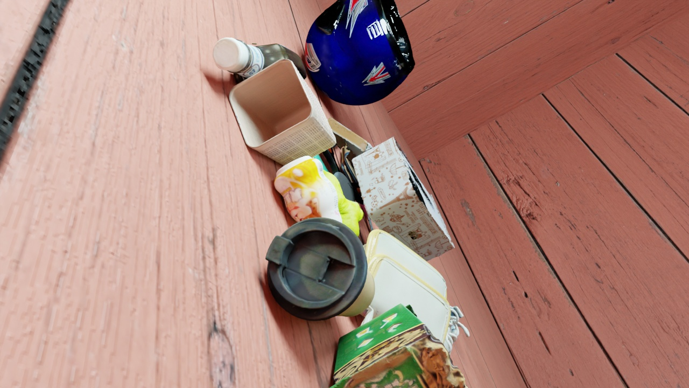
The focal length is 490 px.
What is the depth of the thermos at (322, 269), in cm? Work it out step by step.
Edge pixels: (316, 217), (316, 320)
True size across the line of sight ≈ 10.1 cm
Size in the image = 320 - 217 = 103 px
Distance from the camera = focal length · true size / size in the image = 490 · 10.1 / 103 = 48.0 cm
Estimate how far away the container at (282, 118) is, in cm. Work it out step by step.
Edge pixels: (267, 66), (312, 156)
True size across the line of sight ≈ 12.7 cm
Size in the image = √((312 - 267)² + (156 - 66)²) = 101 px
Distance from the camera = focal length · true size / size in the image = 490 · 12.7 / 101 = 61.6 cm
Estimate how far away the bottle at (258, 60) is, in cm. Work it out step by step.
Edge pixels: (213, 57), (305, 69)
True size across the line of sight ≈ 12.2 cm
Size in the image = √((305 - 213)² + (69 - 57)²) = 93 px
Distance from the camera = focal length · true size / size in the image = 490 · 12.2 / 93 = 64.3 cm
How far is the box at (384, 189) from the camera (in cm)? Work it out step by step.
Edge pixels: (329, 119), (453, 248)
True size across the line of sight ≈ 30.0 cm
Size in the image = √((453 - 329)² + (248 - 119)²) = 179 px
Distance from the camera = focal length · true size / size in the image = 490 · 30.0 / 179 = 82.1 cm
